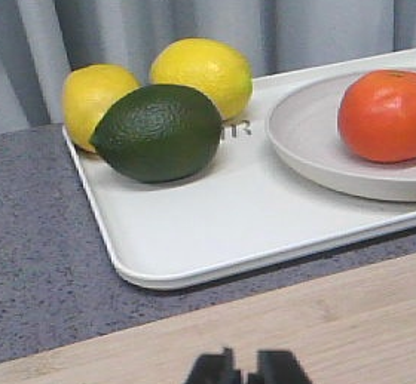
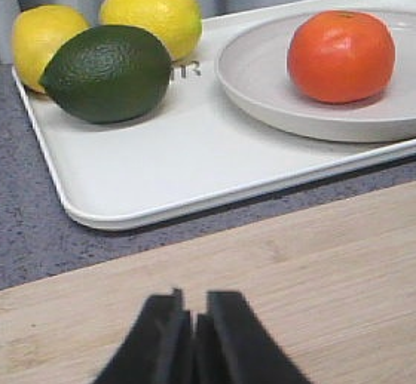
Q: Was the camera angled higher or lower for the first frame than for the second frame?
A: higher
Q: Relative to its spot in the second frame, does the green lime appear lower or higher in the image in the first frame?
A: lower
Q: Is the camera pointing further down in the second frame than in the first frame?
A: yes
